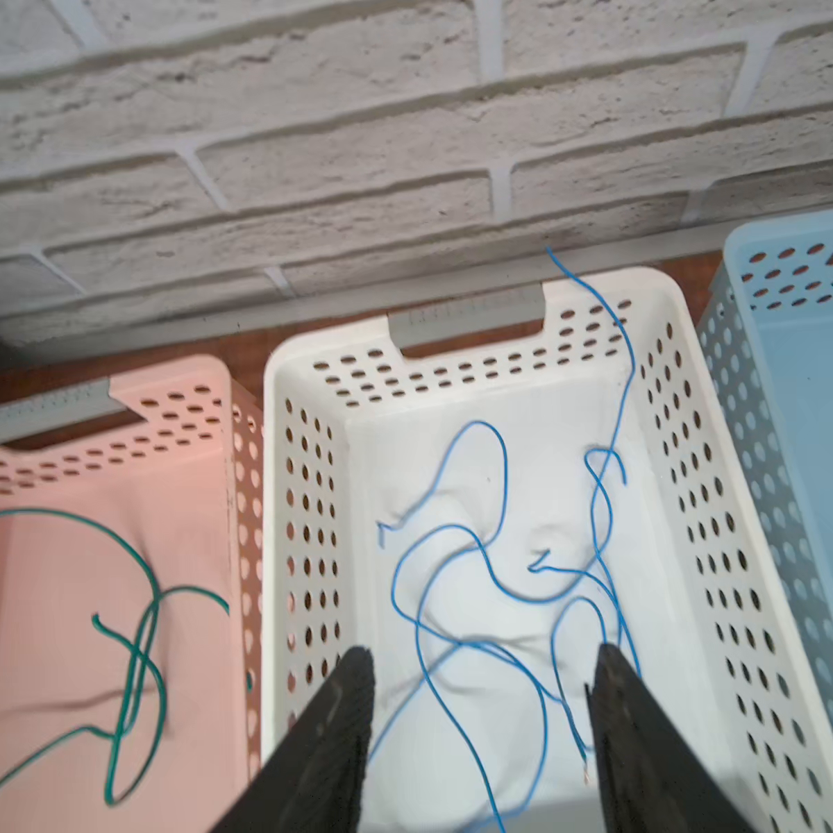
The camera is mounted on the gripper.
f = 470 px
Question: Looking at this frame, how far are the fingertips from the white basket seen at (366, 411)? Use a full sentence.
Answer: The Euclidean distance from the gripper fingertips to the white basket seen at (366, 411) is 8.4 in.

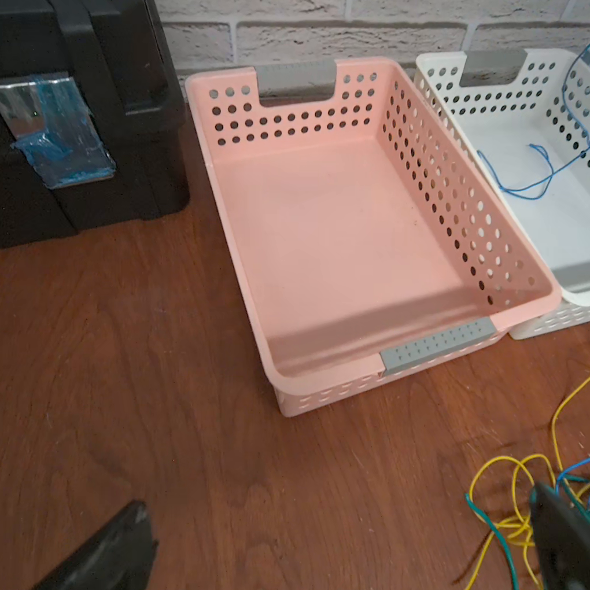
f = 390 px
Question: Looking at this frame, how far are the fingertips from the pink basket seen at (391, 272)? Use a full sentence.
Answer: The Euclidean distance from the gripper fingertips to the pink basket seen at (391, 272) is 10.8 in.

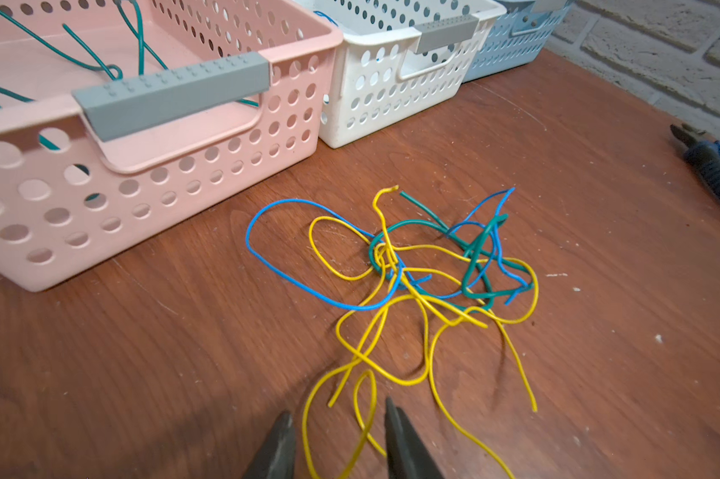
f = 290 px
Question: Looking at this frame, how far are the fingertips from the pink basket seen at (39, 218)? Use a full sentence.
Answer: The Euclidean distance from the gripper fingertips to the pink basket seen at (39, 218) is 5.6 in.

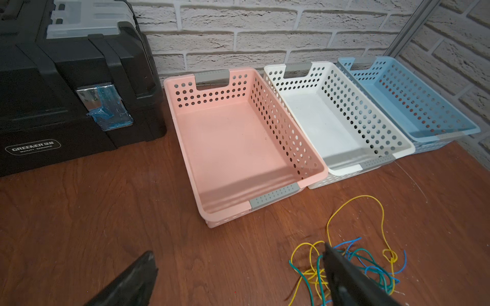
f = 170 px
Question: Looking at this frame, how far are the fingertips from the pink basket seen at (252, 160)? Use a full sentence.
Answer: The Euclidean distance from the gripper fingertips to the pink basket seen at (252, 160) is 10.7 in.

